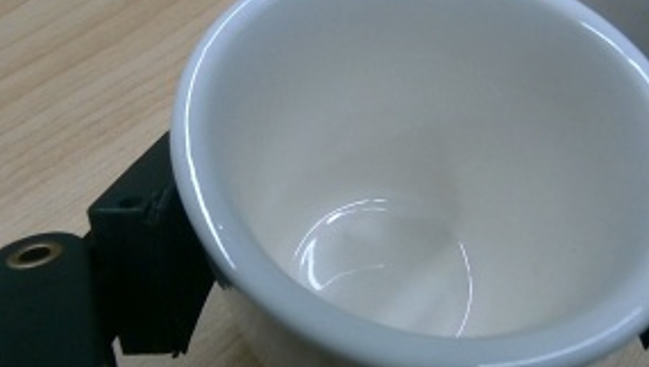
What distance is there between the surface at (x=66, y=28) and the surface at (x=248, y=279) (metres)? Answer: Around 0.148 metres.
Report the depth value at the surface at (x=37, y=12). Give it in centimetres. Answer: Around 16.7 centimetres.
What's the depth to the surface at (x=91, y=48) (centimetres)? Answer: Around 15.8 centimetres.
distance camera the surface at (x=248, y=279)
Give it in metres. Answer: Around 0.049 metres.
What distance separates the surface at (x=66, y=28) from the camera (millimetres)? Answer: Around 163 millimetres.
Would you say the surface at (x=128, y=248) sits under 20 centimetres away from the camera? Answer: Yes.
